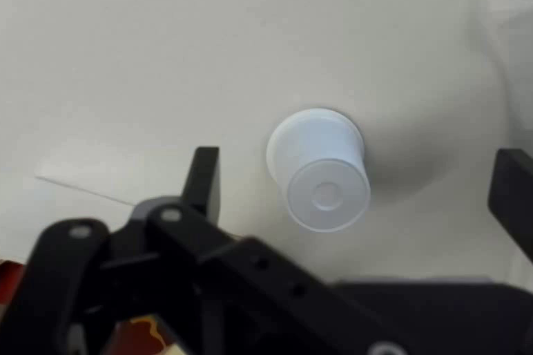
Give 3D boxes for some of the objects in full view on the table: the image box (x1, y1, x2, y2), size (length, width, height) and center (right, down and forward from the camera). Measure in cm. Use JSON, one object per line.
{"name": "white plastic cup", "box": [266, 108, 370, 232], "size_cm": [4.2, 3.8, 5.0], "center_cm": [2.3, -0.7, 23.8]}

